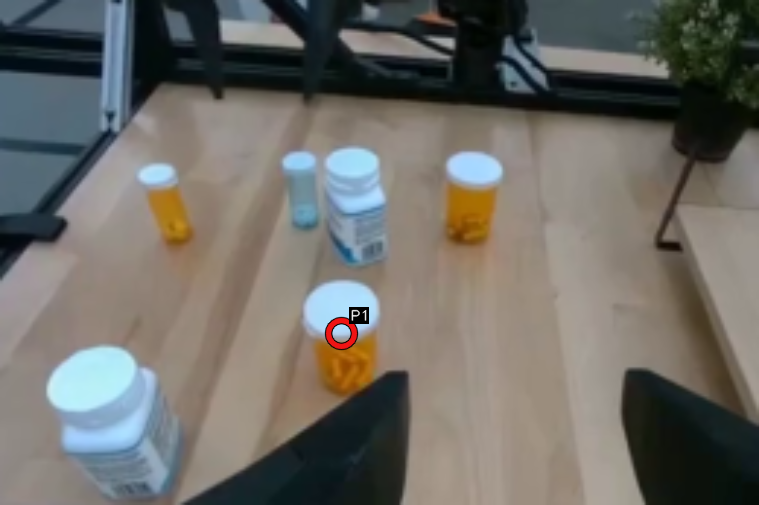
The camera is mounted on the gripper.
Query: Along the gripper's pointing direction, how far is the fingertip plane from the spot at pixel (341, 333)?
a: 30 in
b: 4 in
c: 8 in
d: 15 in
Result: c
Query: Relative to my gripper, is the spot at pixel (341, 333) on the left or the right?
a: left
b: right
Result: a
